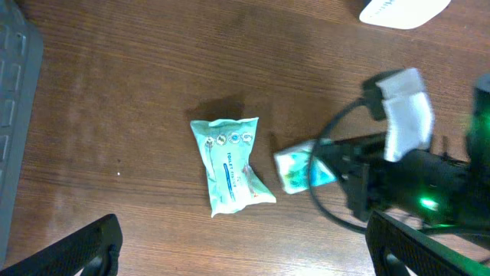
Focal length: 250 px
Query: how far ahead along the gripper direction is the thin green plastic packet near (225, 136)
I need it in m. No need to be exact.
Result: 0.19 m
Query: How much do the fingers need to go left or right to get in line with the thin green plastic packet near (225, 136), in m? No need to be exact.
Result: 0.02 m to the left
